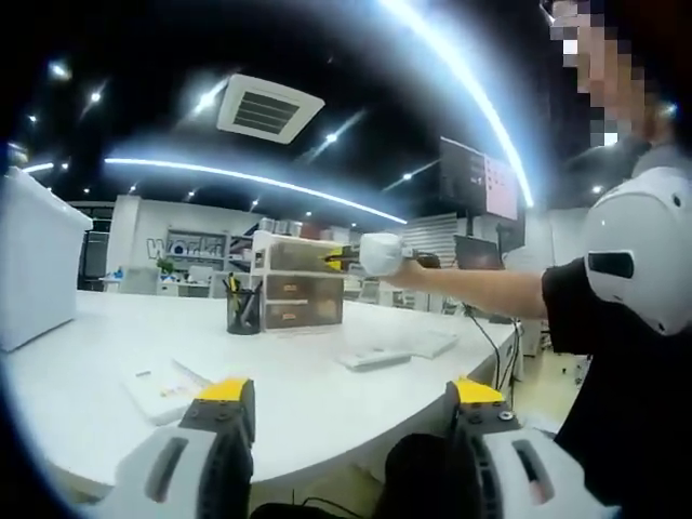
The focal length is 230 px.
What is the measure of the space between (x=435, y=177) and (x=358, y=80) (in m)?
2.431

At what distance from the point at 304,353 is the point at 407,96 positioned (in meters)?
2.609

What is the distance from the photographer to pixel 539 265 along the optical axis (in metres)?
3.424

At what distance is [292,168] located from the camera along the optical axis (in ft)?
11.452

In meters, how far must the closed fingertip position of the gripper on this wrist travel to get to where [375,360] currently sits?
0.223

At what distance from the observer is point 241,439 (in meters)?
0.062

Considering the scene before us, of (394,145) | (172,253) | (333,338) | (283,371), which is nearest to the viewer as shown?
(283,371)

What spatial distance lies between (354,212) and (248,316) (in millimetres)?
5331

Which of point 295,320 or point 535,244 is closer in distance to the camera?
point 295,320

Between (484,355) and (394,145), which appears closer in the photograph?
(484,355)

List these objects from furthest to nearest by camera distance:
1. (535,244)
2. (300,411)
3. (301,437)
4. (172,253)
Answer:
1. (172,253)
2. (535,244)
3. (300,411)
4. (301,437)

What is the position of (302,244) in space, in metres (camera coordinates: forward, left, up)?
(0.557, 0.121, 0.074)

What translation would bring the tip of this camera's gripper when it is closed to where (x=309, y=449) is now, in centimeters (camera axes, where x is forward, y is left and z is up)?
(1.2, 2.9, -8.4)

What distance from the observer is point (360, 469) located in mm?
142

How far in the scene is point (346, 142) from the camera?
2.813 meters

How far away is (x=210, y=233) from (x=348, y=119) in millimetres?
3917

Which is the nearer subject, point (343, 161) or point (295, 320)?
point (295, 320)

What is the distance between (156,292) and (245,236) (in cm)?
356.2

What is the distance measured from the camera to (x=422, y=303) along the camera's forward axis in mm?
4956

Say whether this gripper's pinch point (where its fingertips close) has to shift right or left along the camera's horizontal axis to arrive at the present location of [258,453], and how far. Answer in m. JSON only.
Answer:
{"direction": "left", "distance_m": 0.066}

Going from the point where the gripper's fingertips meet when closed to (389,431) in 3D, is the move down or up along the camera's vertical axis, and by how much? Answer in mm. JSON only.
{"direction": "down", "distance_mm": 91}

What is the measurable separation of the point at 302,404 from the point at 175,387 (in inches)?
5.45

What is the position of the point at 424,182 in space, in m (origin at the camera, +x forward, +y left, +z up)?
(3.825, -1.364, 1.710)

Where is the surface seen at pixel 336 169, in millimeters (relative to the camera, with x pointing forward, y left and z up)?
(3564, 235, 1780)

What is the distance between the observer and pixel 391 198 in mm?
4648

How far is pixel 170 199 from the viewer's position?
3945 mm

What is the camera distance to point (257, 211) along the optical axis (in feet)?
17.325
